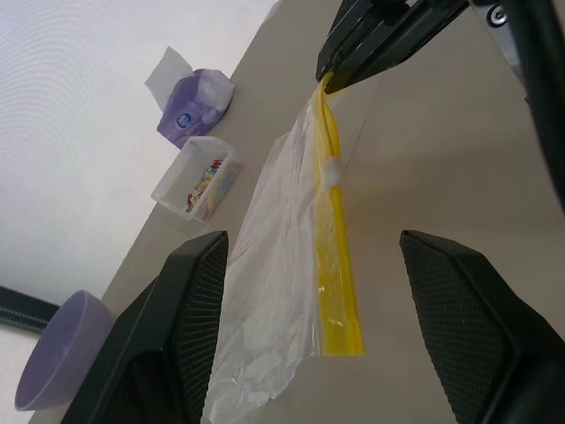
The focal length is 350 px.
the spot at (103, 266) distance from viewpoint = 30.6 inches.
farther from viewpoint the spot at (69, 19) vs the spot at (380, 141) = The spot at (69, 19).
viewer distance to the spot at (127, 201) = 31.0 inches.
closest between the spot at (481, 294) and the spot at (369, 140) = The spot at (481, 294).
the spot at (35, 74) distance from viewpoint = 26.1 inches.
